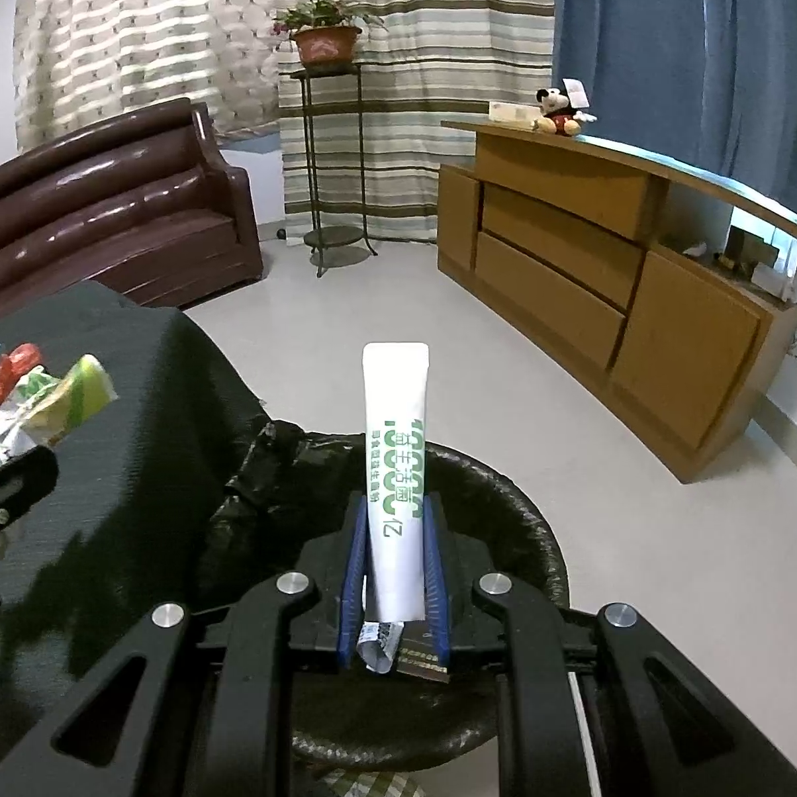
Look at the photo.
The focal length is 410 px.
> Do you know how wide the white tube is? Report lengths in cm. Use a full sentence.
A grasp on the white tube requires a jaw opening of about 1.6 cm.
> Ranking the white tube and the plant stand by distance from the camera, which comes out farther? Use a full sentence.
Of the white tube and the plant stand, the more distant from the viewpoint is the plant stand.
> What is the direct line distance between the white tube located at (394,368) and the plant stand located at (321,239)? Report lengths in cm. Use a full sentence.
The actual distance between the white tube located at (394,368) and the plant stand located at (321,239) is close to 174.6 cm.
